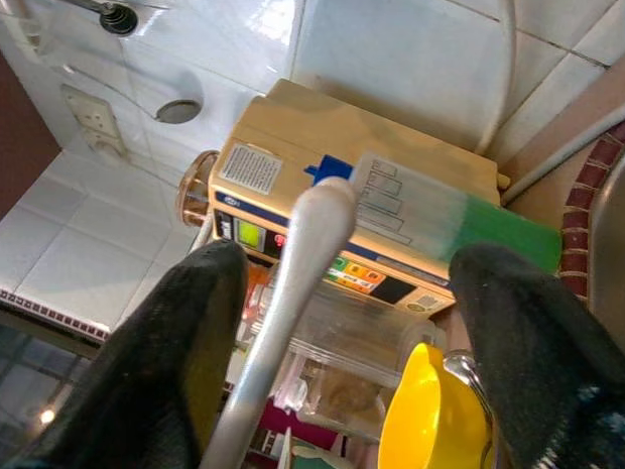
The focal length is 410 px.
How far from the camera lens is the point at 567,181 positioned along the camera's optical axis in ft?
1.090

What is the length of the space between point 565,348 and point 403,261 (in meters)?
0.299

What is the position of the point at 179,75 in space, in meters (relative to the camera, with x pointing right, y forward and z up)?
(-0.172, 0.523, 0.206)

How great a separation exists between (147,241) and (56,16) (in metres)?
0.488

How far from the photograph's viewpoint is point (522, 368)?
7.0 cm

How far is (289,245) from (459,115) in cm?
38.9

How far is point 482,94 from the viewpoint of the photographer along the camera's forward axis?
390 millimetres

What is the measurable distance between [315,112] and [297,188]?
3.51 inches

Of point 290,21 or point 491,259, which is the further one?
point 290,21

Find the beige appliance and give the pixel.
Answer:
(314,125)

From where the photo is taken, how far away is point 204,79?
0.515 m

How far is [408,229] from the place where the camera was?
30.4cm

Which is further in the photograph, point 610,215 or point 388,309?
point 388,309

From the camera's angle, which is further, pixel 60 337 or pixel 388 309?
pixel 60 337

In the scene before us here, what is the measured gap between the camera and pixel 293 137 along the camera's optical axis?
376mm

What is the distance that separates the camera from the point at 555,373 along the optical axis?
0.062 meters

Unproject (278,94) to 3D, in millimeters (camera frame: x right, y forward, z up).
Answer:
(-34, 398, 138)

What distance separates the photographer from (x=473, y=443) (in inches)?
10.63
